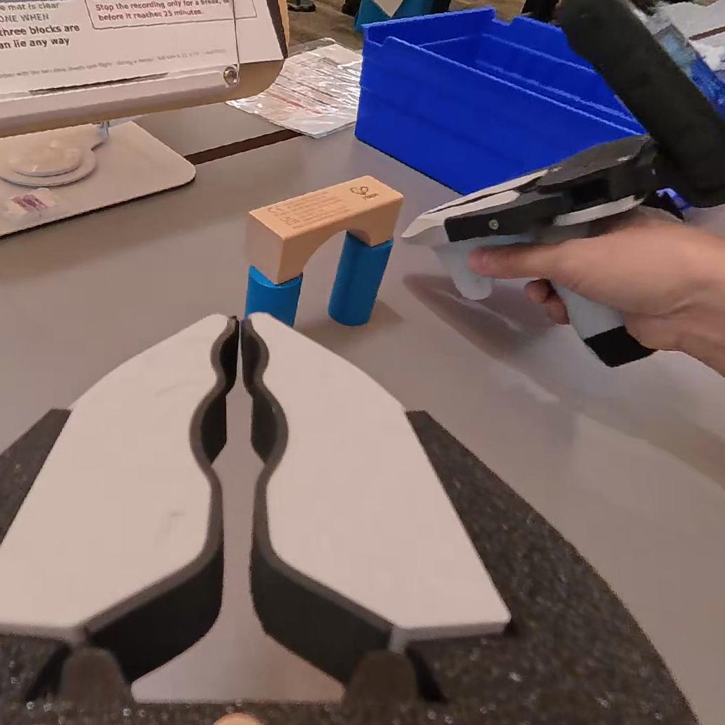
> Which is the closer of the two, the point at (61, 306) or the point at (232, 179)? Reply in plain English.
Closer: the point at (61, 306)
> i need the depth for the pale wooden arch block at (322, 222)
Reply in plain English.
Somewhere near 295 mm.
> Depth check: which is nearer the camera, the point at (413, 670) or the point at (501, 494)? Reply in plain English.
The closer one is the point at (413, 670).
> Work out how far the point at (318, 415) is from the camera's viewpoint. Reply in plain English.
It's about 94 mm away.
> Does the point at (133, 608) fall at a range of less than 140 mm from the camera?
Yep
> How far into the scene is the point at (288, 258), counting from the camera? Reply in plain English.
Approximately 287 mm.
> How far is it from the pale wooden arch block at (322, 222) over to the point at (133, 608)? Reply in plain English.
It comes to 255 mm.
